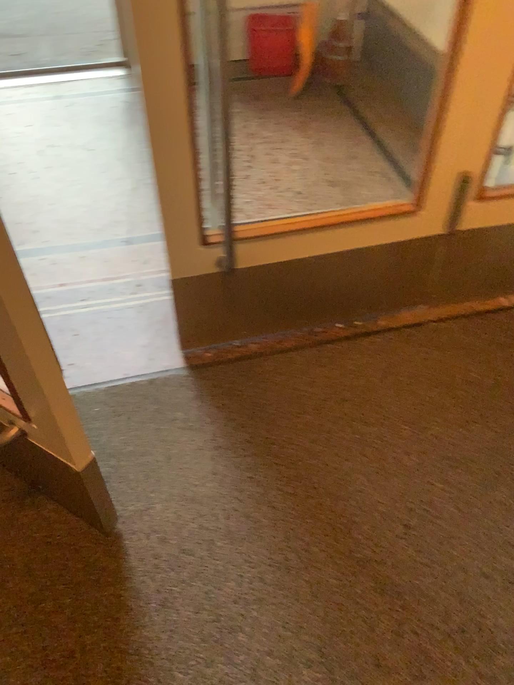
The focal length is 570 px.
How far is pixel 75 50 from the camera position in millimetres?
3699

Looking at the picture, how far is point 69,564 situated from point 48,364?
628mm

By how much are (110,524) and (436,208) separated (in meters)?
1.27

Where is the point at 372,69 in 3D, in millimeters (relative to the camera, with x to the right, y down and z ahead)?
(642, -1469, 3143)

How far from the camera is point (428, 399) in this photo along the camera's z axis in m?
1.69

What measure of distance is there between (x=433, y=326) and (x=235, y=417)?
75 centimetres

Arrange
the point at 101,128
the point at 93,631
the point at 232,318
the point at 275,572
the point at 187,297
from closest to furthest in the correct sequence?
the point at 93,631, the point at 275,572, the point at 187,297, the point at 232,318, the point at 101,128

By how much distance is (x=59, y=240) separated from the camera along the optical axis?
224cm

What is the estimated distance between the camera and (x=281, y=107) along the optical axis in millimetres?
3096

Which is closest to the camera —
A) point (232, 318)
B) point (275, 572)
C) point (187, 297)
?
point (275, 572)

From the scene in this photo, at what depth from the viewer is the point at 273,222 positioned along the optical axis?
1.60 m

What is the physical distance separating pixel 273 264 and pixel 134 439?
25.0 inches

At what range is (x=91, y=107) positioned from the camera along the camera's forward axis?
122 inches

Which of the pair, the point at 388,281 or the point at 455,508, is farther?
the point at 388,281

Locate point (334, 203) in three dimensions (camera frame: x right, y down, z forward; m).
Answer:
(0.34, -0.57, 2.44)

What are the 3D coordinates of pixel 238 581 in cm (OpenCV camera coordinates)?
(-4, 57, 132)

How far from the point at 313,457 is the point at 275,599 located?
0.39 m

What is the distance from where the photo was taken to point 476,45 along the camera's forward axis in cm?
137

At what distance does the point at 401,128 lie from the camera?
111 inches

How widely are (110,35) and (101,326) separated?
2569mm

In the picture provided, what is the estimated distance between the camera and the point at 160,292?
6.68 feet

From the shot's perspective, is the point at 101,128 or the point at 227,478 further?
the point at 101,128

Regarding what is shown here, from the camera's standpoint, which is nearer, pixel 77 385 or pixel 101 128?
pixel 77 385
